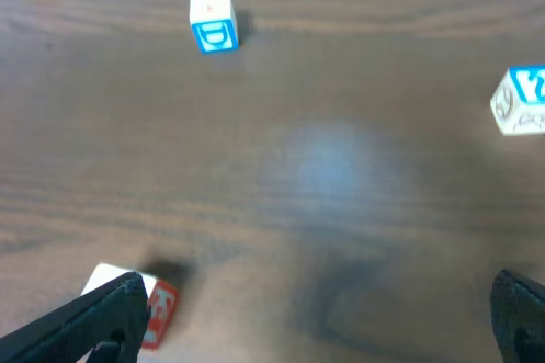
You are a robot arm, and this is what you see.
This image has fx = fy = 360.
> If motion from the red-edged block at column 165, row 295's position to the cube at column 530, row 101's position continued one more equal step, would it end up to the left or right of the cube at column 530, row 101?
Right.
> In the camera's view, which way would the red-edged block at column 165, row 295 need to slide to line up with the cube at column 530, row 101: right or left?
Right.
